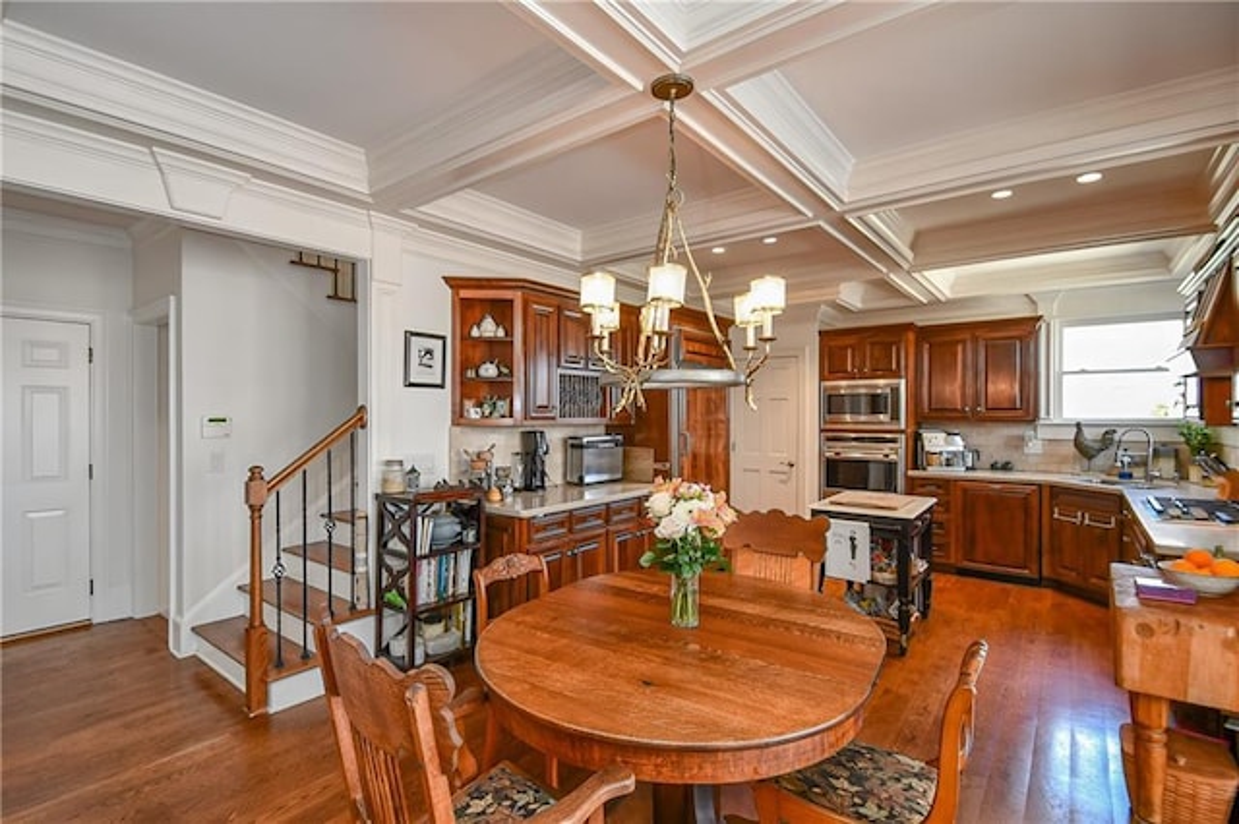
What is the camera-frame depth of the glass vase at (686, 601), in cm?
185.6
